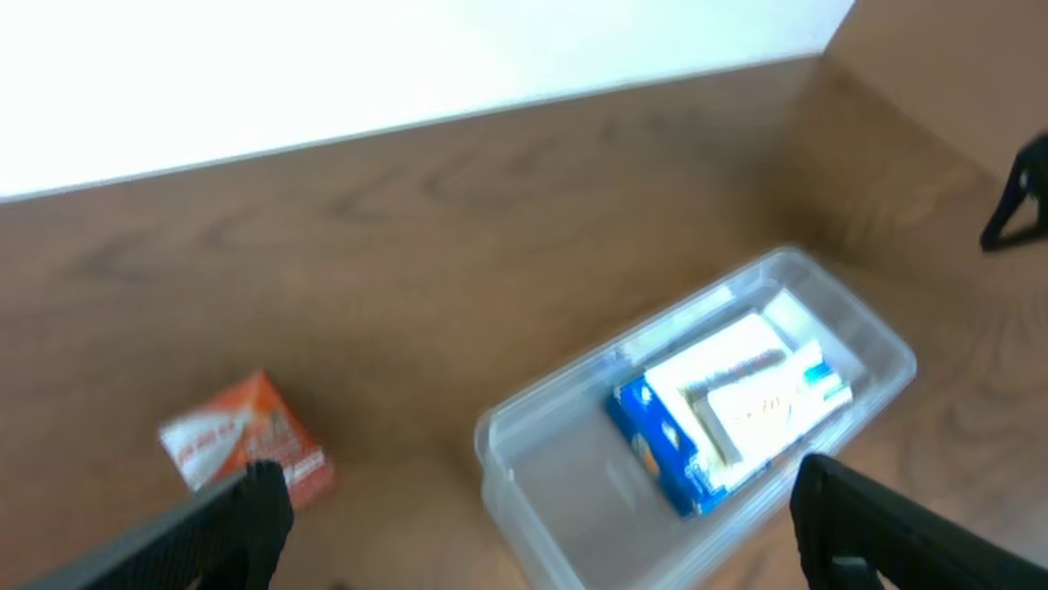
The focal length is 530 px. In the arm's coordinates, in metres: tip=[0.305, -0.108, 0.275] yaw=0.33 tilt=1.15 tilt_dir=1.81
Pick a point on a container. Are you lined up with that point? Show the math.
Container: pixel (598, 535)
Spot straight below the gripper: below the picture
Offset right in the picture ≈ 0.109 m
Offset up in the picture ≈ 0.072 m
Picture right, in the arm's axes = (cos(yaw), sin(yaw)) = (cos(0.33), sin(0.33)) = (0.946, 0.324)
Picture up, in the arm's axes = (-sin(yaw), cos(yaw)) = (-0.324, 0.946)
Move = offset right × picture right + offset up × picture up = 0.109 × (0.946, 0.324) + 0.072 × (-0.324, 0.946) = (0.080, 0.103) m
Goal = tip + move = (0.305, -0.108) + (0.080, 0.103) = (0.385, -0.005) m
Distance to move = √(0.080² + 0.103²) = 0.130 m
Lined up (within 0.02 m)? 0.130 ≥ 0.02, so no
